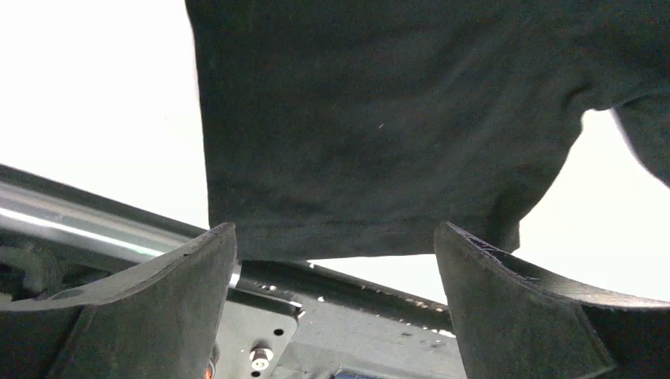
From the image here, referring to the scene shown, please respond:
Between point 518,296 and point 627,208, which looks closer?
point 518,296

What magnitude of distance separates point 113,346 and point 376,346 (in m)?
0.20

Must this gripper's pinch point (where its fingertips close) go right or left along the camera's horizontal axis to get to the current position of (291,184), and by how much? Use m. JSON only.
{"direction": "left", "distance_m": 0.022}

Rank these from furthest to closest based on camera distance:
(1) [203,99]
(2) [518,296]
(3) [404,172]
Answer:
1. (3) [404,172]
2. (1) [203,99]
3. (2) [518,296]

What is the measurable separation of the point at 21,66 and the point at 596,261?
33.7cm

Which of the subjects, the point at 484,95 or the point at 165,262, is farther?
the point at 484,95

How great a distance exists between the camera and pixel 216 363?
21.5 centimetres

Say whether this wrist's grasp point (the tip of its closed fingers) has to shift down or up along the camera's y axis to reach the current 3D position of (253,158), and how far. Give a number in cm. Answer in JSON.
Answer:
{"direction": "up", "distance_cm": 3.5}

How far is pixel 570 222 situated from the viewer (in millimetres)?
213

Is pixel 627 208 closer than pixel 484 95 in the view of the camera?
No

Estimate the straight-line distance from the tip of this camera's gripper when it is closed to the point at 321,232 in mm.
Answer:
44

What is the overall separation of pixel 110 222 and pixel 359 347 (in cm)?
17.2

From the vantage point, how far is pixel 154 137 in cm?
15.7

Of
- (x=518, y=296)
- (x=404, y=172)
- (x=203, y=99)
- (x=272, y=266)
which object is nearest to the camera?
(x=518, y=296)

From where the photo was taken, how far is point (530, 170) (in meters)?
0.19

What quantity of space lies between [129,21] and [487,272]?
16.1 centimetres

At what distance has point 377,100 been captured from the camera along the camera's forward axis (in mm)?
163

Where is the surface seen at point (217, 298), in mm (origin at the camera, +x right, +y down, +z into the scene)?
(-44, 40, 124)

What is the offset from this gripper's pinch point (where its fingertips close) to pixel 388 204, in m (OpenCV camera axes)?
(0.030, -0.011, 0.040)

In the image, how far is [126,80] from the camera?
0.14 meters

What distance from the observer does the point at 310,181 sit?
0.18m

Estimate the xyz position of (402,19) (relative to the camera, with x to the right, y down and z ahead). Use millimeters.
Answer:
(28, -75, 148)

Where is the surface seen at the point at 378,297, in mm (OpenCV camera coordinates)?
(27, 70, 221)

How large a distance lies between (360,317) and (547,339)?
164 millimetres

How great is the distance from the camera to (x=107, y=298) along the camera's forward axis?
2.77 inches

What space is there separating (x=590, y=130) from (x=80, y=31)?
249 millimetres

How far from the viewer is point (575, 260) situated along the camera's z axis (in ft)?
0.75
